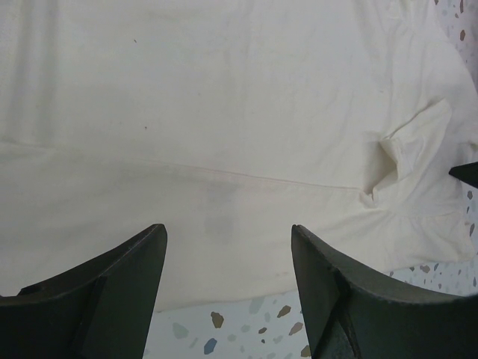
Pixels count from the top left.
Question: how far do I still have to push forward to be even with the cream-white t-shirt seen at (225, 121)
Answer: 0.138 metres along the approach axis.

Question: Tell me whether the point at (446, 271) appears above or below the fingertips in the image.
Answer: The point at (446, 271) appears below the fingertips in the image.

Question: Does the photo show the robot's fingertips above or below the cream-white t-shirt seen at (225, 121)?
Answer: The robot's fingertips appear below the cream-white t-shirt seen at (225, 121) in the photo.

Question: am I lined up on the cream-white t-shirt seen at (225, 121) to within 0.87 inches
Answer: No.

